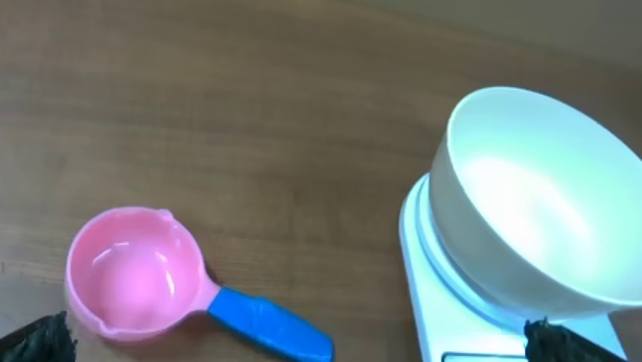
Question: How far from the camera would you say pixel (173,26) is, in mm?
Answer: Somewhere near 450mm.

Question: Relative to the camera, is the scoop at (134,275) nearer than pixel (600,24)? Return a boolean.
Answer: True

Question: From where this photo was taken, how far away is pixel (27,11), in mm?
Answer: Estimated at 408mm.

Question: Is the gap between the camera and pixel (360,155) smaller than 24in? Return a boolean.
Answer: True

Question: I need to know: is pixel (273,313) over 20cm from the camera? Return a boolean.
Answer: True

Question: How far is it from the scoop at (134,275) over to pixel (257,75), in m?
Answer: Around 0.22m.

